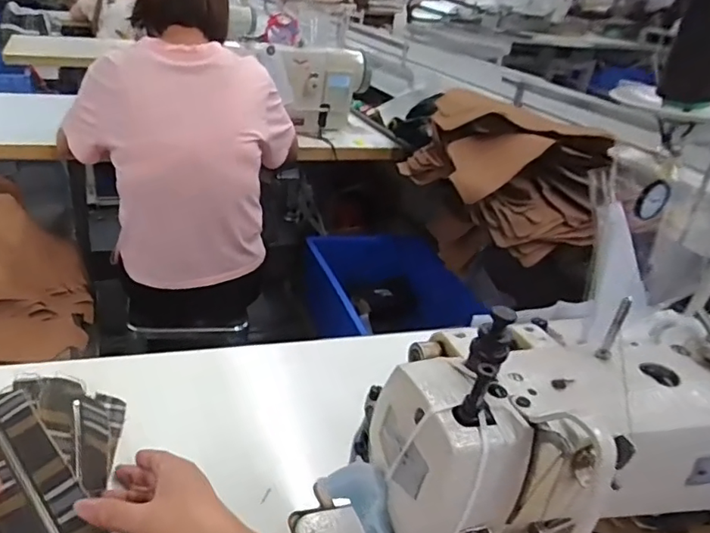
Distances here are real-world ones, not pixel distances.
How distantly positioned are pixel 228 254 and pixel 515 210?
0.568m

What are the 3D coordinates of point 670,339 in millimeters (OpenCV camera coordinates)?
(195, 48, 384)

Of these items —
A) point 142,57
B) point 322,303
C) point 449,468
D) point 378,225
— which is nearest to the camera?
point 449,468

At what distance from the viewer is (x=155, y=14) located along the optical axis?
111.0 centimetres

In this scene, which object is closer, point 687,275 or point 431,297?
point 687,275

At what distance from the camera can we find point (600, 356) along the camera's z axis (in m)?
0.351

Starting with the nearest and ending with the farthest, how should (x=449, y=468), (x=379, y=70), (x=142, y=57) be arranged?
(x=449, y=468)
(x=142, y=57)
(x=379, y=70)

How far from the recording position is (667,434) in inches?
12.42

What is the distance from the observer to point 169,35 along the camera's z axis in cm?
109.0

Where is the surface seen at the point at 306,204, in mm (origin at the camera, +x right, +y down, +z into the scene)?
(-174, -204, 1855)

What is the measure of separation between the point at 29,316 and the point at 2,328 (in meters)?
0.059

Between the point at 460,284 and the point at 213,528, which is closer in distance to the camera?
the point at 213,528

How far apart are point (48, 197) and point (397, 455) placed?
1.528 metres

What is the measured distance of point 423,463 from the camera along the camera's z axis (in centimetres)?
29.2

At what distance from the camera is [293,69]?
58.77 inches

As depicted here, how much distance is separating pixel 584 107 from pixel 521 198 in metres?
0.707

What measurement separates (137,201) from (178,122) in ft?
0.628

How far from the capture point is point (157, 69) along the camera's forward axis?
0.982m

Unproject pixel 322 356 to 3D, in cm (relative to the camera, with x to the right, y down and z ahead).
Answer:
(-4.2, 11.1, 66.4)

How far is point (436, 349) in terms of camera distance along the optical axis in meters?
0.354

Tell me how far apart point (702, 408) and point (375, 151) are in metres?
1.351

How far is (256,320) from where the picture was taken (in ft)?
6.824

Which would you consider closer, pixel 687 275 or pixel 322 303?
pixel 687 275
